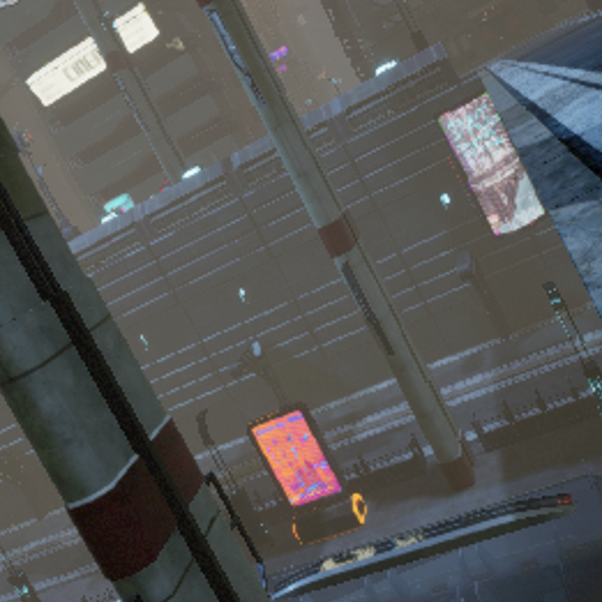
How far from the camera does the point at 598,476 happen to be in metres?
23.0

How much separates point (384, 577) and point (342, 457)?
8589 millimetres

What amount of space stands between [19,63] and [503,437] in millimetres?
41420

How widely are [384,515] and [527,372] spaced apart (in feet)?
31.0

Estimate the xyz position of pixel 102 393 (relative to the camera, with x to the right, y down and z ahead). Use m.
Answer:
(-2.70, 1.20, 10.06)

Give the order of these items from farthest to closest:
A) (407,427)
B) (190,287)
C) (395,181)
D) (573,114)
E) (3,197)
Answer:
(190,287)
(395,181)
(407,427)
(3,197)
(573,114)

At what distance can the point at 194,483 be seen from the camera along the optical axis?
36.5 ft

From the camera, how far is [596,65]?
877 centimetres

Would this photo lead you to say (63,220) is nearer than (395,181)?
No

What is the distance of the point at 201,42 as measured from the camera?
50744 millimetres

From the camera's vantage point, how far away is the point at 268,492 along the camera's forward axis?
33513 mm

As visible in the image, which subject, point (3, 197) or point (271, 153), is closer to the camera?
point (3, 197)

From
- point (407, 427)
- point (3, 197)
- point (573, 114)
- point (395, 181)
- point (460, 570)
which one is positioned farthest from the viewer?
point (395, 181)

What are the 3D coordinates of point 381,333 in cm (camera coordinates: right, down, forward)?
(258, 92, 2430)

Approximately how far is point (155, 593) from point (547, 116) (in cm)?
742

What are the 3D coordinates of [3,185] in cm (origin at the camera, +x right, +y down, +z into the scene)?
(-407, -161, 982)

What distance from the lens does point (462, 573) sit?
50.5ft

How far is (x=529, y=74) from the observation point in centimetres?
1310

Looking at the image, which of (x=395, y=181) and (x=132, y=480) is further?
(x=395, y=181)

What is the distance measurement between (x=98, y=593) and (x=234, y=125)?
3131 cm

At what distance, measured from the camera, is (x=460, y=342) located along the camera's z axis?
123ft

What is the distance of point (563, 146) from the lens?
475cm

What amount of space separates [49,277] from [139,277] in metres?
30.9
